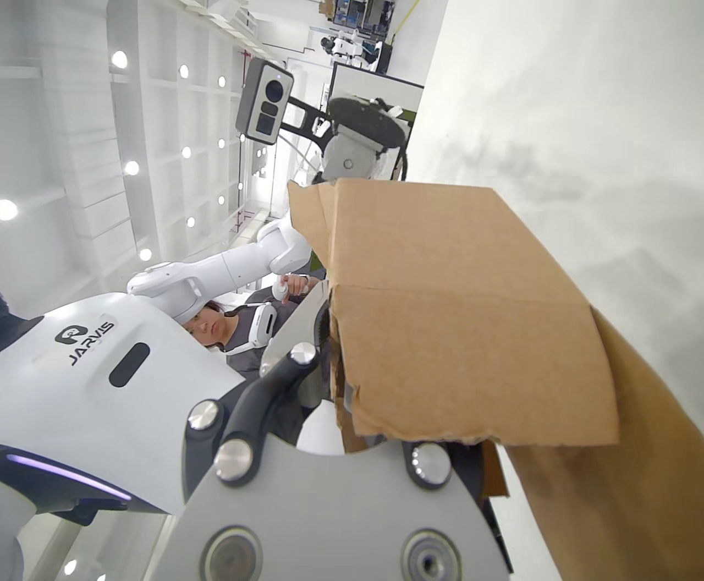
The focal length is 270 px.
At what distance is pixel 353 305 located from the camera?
76mm

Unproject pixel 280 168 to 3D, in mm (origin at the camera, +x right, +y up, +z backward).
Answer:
(-1693, 2742, -6527)

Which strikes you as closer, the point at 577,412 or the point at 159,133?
the point at 577,412

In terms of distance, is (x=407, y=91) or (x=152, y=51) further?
(x=152, y=51)

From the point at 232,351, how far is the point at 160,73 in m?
5.687

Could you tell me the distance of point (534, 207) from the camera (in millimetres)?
218

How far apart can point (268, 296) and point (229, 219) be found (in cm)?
638.7

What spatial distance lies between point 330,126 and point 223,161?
7.114 meters

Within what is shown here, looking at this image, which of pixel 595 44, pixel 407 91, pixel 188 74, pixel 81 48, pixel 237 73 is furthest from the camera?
pixel 237 73

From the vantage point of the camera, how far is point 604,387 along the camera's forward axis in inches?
2.61

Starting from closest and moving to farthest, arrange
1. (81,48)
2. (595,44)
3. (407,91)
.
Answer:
1. (595,44)
2. (407,91)
3. (81,48)

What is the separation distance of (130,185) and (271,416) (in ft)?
19.235

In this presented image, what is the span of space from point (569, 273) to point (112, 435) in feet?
1.594

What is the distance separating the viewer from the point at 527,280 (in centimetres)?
8.7

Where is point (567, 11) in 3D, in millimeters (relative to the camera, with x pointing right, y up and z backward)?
(190, 229, -194)

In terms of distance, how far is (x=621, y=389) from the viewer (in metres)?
0.065

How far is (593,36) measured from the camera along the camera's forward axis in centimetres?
17.0

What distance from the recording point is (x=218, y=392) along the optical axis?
40.2cm

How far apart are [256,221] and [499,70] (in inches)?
276.13

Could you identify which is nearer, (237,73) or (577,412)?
(577,412)

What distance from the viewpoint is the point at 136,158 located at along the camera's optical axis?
13.855 ft

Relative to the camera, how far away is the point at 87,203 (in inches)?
146.97

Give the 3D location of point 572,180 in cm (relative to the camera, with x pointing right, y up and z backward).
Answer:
(16.8, 7.2, -18.5)
